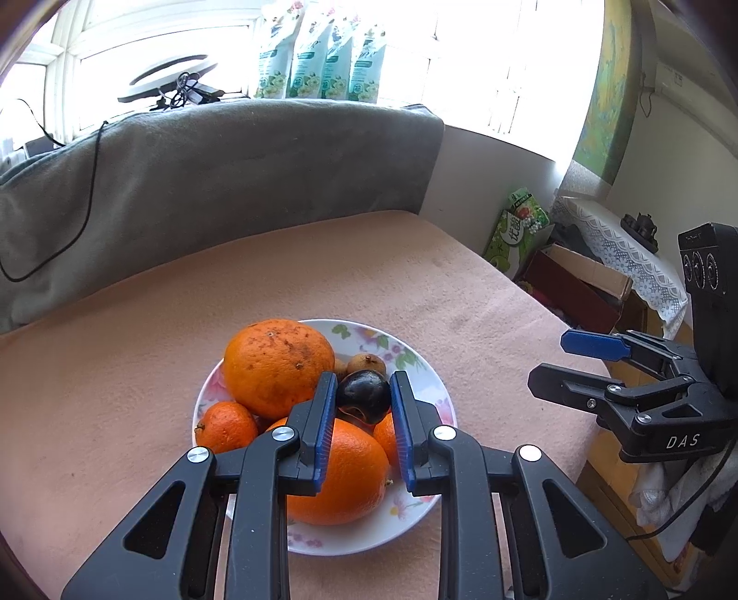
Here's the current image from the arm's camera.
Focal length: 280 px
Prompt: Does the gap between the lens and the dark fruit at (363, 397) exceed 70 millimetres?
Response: yes

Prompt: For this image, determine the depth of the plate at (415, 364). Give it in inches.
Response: 8.4 inches

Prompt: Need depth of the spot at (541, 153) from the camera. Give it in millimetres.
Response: 639 millimetres

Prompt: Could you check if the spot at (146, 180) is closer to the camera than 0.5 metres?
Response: yes

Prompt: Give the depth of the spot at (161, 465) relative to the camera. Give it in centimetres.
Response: 14.5 centimetres

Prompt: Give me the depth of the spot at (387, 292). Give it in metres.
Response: 0.324 metres

